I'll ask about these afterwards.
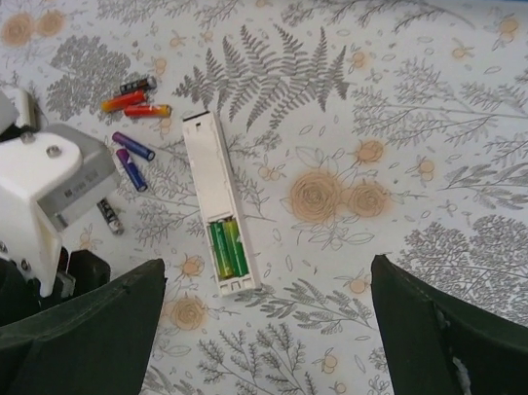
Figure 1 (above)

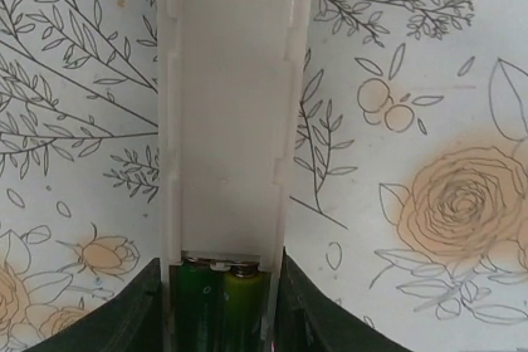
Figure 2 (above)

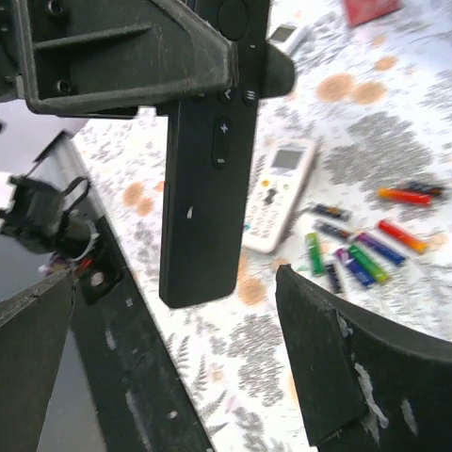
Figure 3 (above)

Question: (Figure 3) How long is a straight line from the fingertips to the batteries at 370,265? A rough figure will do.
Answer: Around 9 inches, I'd say.

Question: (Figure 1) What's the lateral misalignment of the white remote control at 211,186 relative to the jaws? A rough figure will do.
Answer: Best guess: 2 inches to the left.

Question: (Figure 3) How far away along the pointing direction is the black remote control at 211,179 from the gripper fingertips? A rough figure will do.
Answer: About 1 inch.

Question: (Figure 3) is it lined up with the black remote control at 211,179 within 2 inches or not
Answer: Yes

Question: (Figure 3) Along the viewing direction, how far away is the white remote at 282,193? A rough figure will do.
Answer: Looks like 15 inches.

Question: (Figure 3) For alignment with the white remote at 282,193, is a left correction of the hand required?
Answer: No

